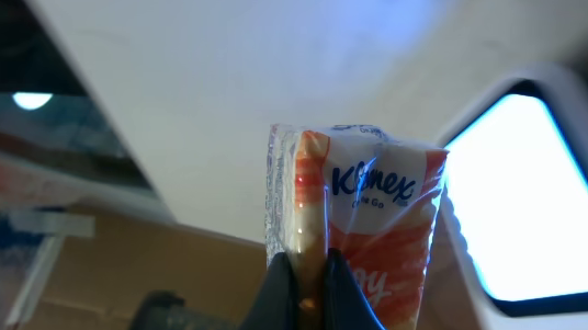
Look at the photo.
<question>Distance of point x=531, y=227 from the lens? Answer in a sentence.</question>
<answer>That's 131 millimetres.</answer>
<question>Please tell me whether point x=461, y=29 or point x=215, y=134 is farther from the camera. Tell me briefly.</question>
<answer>Farther: point x=215, y=134</answer>
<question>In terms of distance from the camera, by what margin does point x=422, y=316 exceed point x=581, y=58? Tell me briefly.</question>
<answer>by 149 millimetres</answer>
